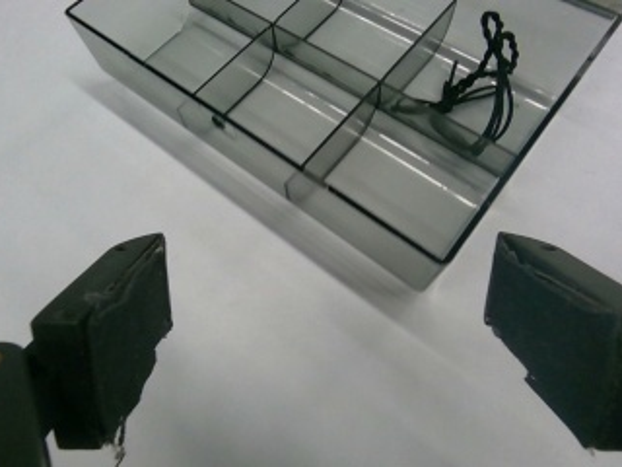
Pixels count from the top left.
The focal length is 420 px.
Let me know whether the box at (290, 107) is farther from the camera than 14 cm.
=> yes
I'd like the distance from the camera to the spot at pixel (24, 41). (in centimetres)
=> about 22.5 cm
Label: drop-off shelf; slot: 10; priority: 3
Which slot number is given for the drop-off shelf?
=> Slot 10
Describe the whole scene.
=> A see-through grey plastic tray split into compartments sits on a plain white surface, with a dark looped cord inside it. Two dark, worn gripper fingers reach in from the left and right sides of the view.
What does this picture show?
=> It shows a transparent divided tray holding a dark cord on a white surface, with a gripper's two dark fingers in front.
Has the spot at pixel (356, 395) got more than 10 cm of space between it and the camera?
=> yes
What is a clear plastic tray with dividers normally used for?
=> It is used for sorting and storing small items in separate sections.
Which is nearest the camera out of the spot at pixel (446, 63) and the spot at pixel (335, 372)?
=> the spot at pixel (335, 372)
